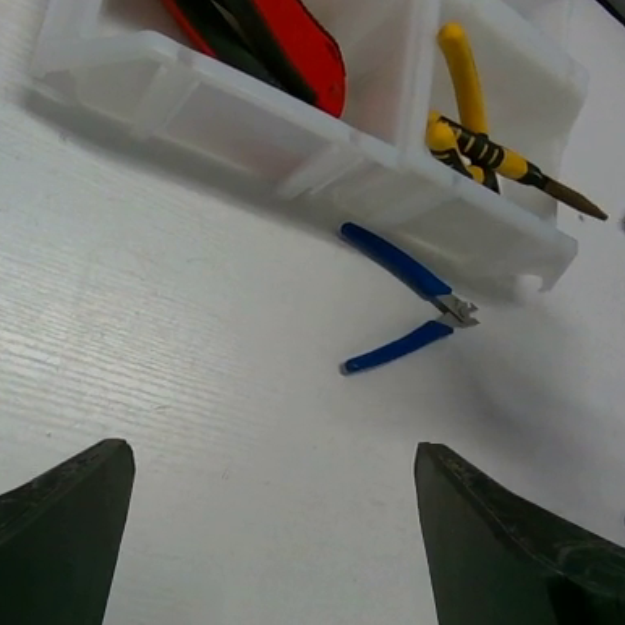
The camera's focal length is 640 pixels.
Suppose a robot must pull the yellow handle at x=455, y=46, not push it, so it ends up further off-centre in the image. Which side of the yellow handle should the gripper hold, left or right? right
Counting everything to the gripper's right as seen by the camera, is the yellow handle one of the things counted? yes
